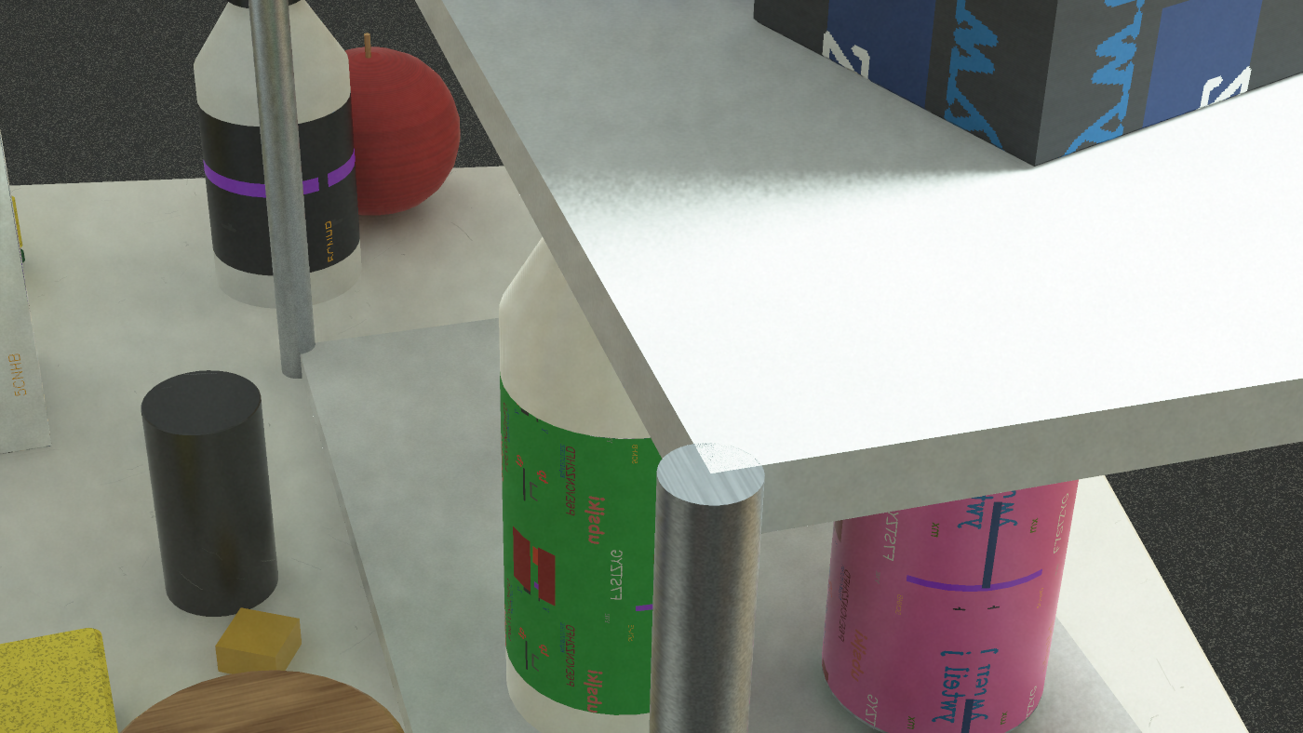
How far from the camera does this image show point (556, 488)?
0.524 m

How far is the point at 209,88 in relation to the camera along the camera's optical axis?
75.0cm

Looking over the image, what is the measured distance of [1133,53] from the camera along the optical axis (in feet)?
1.050

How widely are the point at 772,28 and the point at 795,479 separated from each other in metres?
0.136

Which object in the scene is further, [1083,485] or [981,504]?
[1083,485]

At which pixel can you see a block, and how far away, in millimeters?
(258, 642), 606 millimeters

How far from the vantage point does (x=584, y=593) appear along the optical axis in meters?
0.539

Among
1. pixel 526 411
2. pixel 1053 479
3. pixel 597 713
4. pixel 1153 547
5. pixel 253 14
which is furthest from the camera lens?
pixel 1153 547

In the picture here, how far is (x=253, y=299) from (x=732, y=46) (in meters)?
0.470

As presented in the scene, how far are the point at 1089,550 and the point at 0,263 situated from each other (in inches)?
14.88

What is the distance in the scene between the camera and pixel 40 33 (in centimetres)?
267.7

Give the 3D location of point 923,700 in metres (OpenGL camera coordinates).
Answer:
(0.077, -0.094, -0.560)

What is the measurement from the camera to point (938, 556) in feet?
1.749

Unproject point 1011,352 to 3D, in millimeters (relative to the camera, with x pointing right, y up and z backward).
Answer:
(49, 2, -271)

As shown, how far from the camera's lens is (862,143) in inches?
12.79

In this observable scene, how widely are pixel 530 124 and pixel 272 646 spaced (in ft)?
1.043

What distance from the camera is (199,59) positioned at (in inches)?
29.87

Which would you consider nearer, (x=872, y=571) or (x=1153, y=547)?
(x=872, y=571)
